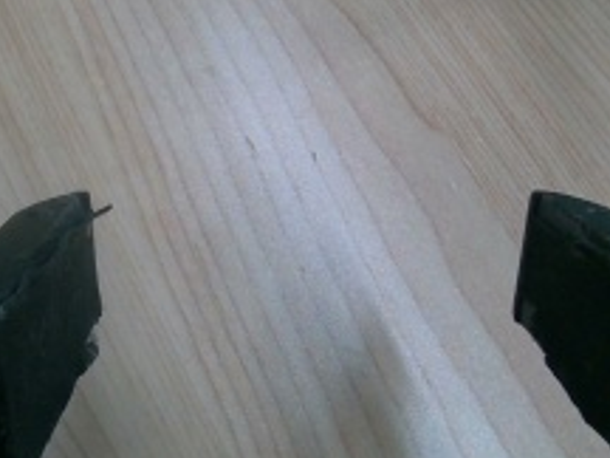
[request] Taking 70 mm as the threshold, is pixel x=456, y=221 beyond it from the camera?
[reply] Yes.
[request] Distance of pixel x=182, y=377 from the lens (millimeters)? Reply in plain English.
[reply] Close to 145 mm.
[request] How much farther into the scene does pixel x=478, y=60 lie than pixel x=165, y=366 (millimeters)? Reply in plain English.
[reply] Around 34 mm, I think.
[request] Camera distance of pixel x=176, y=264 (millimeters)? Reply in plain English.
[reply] The camera is 152 mm from pixel x=176, y=264.
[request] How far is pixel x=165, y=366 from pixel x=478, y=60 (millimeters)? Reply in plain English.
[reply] Best guess: 121 mm.
